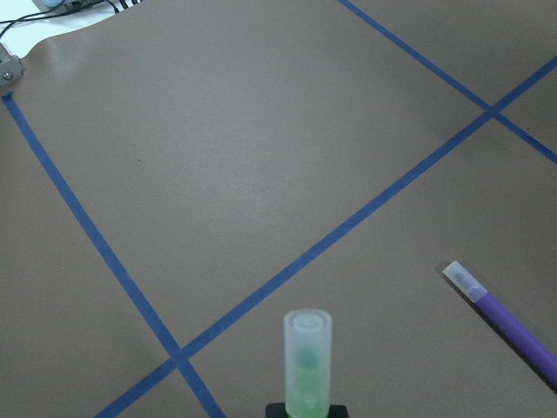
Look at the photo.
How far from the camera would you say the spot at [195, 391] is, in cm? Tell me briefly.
It's about 31 centimetres away.
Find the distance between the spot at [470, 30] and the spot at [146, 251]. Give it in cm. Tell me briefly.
Close to 45 centimetres.
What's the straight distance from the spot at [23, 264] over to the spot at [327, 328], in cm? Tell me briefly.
I'd say 33 centimetres.
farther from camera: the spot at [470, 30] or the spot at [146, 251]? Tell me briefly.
My answer is the spot at [470, 30].
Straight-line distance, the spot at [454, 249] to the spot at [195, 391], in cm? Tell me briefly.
It comes to 25 centimetres.
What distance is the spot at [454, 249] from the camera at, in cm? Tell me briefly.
Approximately 36 centimetres.
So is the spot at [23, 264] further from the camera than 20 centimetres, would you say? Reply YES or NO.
YES
